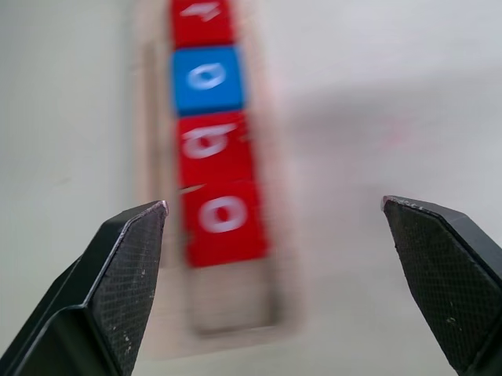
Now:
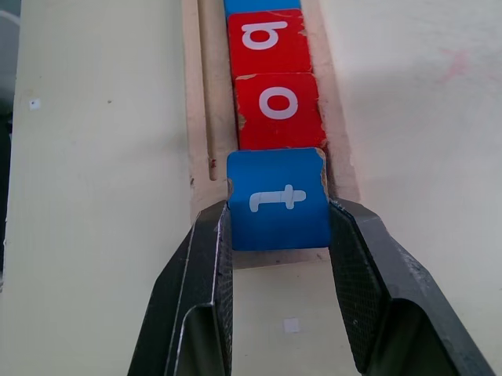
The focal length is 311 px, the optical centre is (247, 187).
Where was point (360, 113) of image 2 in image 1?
[304, 211]
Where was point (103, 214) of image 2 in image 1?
hidden
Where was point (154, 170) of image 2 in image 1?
hidden
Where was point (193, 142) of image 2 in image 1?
hidden
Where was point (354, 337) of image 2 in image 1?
on the gripper
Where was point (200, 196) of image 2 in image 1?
hidden
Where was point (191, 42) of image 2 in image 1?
[140, 147]
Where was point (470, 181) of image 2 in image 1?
hidden
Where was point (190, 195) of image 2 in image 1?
hidden
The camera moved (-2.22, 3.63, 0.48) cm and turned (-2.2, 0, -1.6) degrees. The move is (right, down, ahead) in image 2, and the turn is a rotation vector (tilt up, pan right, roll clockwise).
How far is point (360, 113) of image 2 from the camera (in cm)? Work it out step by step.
Same point in image 1: (304, 211)
Lens distortion: small
Corrected for the turn = (304, 211) rotated by (2.2, 0, 1.6) degrees = (303, 201)
Shift in y = 201 - 113 = 88 px
Pixels from centre = 201 - 187 = 14 px
Depth = (focal length * move down - pixels from centre * move ahead) / shift = (311 * 3.63 - 14 * 0.48) / 88 = (1128.93 - 6.72) / 88 = 1122.21 / 88 = 12.8 cm
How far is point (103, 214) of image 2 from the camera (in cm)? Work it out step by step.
Same point in image 1: hidden, so can't triangulate
Estimated depth: about 11.4 cm
